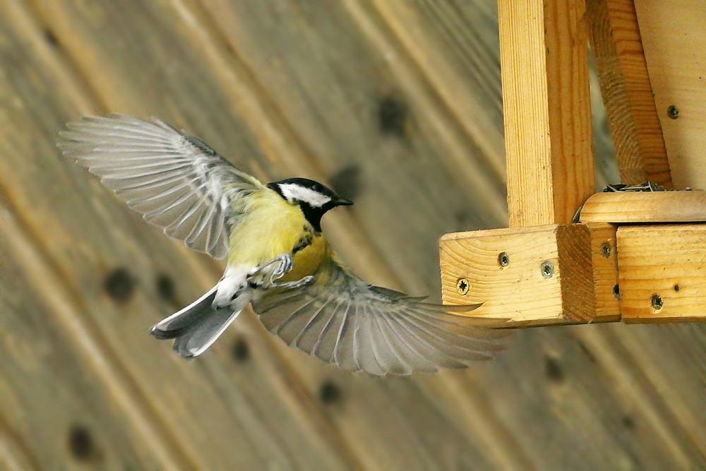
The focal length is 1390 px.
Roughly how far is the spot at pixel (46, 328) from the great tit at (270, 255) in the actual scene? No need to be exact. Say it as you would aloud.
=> Seventeen centimetres
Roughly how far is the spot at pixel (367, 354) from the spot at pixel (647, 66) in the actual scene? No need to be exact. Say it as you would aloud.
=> Twenty centimetres
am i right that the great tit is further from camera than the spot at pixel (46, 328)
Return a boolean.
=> False
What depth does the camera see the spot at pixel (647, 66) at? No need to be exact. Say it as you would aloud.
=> Sixty-eight centimetres
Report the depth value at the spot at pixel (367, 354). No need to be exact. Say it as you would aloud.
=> Sixty-two centimetres
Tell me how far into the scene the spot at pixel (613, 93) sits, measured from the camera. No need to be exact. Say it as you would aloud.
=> Sixty-eight centimetres
